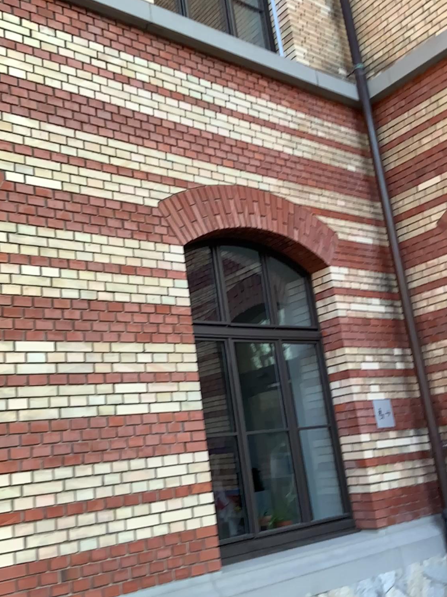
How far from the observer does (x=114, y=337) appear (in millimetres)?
4217

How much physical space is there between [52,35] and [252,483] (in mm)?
3646

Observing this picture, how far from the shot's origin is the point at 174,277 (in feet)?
15.3

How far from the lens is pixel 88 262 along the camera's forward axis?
425 cm

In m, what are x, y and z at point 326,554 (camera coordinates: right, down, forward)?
(0.76, 1.89, 4.66)

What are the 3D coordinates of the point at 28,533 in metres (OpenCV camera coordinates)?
(-1.11, 1.34, 3.53)

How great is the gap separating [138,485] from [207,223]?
2.06 meters

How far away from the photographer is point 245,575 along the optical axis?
168 inches

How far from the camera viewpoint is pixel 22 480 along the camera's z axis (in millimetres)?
3600

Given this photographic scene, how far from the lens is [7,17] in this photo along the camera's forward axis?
4370mm

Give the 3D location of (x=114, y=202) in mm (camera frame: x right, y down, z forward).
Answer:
(-779, -685, 4519)

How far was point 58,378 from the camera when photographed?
388 cm

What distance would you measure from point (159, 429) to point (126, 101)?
8.14 ft

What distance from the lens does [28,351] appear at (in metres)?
3.82

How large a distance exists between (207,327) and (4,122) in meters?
2.02

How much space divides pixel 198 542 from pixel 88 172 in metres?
2.64

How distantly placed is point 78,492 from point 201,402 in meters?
1.16

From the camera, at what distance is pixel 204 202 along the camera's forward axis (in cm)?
499
